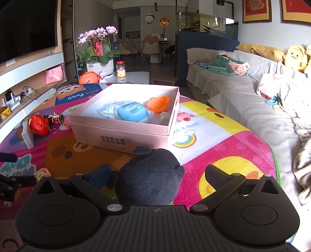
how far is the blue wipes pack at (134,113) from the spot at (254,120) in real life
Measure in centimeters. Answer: Approximately 53.7 cm.
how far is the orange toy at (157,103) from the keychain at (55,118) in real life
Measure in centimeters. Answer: Approximately 28.9 cm.
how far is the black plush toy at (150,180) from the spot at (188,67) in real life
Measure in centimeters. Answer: Approximately 193.1 cm.
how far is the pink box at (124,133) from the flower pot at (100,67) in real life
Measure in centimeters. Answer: Approximately 108.9 cm.
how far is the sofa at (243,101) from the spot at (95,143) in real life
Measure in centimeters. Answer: Approximately 77.9 cm.
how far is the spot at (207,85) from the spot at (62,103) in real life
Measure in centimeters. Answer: Approximately 104.4 cm.
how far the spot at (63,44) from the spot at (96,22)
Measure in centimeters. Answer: Approximately 183.7 cm.
